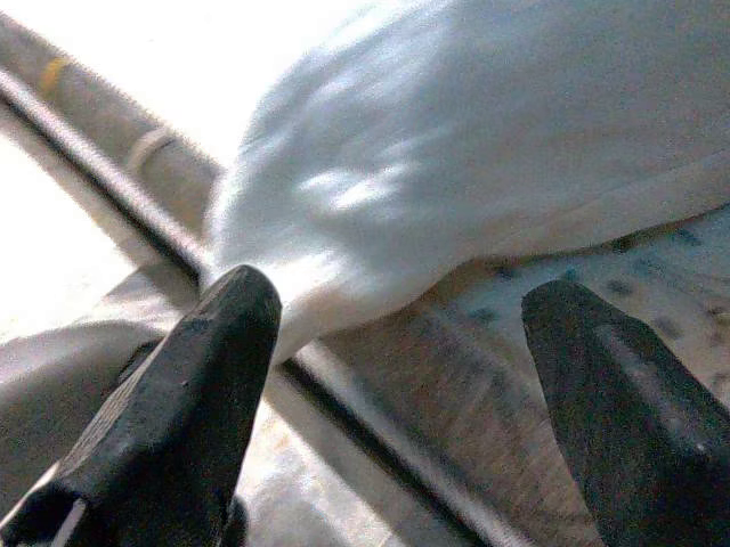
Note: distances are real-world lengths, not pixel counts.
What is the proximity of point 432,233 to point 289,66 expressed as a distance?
47 mm

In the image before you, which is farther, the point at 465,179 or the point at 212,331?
the point at 465,179

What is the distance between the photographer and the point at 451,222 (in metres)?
0.102

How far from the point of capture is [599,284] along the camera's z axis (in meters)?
0.143

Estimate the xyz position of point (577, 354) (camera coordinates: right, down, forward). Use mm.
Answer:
(36, 15, 79)

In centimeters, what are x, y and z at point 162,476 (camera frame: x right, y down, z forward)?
(-2.5, 2.5, 5.7)

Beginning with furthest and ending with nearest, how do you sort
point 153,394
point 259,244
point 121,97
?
point 121,97
point 259,244
point 153,394

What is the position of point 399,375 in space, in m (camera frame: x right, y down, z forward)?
(0.012, 0.038, 0.164)

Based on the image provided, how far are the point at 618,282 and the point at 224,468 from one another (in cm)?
12.6

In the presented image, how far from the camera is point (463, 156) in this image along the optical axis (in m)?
0.096

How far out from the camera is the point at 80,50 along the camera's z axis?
1.032ft

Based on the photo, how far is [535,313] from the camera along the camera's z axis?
0.101 metres

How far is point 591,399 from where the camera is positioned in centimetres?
7.5

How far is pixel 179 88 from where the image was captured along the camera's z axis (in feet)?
0.867

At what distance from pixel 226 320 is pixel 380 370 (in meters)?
0.106

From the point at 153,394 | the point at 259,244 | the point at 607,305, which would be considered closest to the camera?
the point at 153,394

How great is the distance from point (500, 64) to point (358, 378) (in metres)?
0.137

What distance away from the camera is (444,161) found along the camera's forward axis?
0.314ft

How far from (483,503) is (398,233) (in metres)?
0.105

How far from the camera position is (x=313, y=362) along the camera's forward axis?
0.718 ft

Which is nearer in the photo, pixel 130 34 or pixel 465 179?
pixel 465 179

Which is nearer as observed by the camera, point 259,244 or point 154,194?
point 259,244

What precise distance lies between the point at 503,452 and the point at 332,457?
48.0cm
